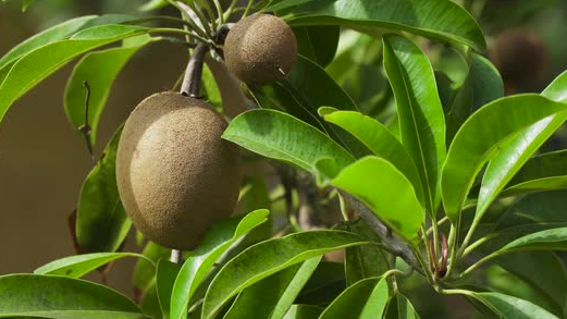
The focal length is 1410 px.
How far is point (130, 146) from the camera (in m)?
0.671
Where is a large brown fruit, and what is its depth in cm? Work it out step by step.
Location: (176, 169)
Opposite edges: (170, 93), (182, 249)
Size in the image = √((182 − 170)² + (249 − 93)²) = 156 px
True size ≈ 7.3 cm
Distance = focal length × true size ÷ size in the image = 1410 × 7.3 ÷ 156 = 66.0 cm
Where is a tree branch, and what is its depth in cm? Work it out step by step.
Location: (384, 233)
Opposite edges: (342, 191), (423, 273)
Size in the image = √((423 − 342)² + (273 − 191)²) = 115 px
True size ≈ 5.5 cm
Distance = focal length × true size ÷ size in the image = 1410 × 5.5 ÷ 115 = 67.4 cm
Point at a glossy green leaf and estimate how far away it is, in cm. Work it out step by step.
Location: (396, 16)
Opposite edges: (294, 10), (477, 23)
Size in the image = √((477 − 294)² + (23 − 10)²) = 183 px
True size ≈ 8.9 cm
Distance = focal length × true size ÷ size in the image = 1410 × 8.9 ÷ 183 = 68.6 cm
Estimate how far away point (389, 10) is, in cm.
68.5
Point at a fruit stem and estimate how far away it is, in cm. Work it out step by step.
Location: (194, 72)
Opposite edges: (187, 96), (201, 43)
Size in the image = √((201 − 187)² + (96 − 43)²) = 55 px
True size ≈ 2.7 cm
Distance = focal length × true size ÷ size in the image = 1410 × 2.7 ÷ 55 = 69.2 cm
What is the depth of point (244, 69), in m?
0.659
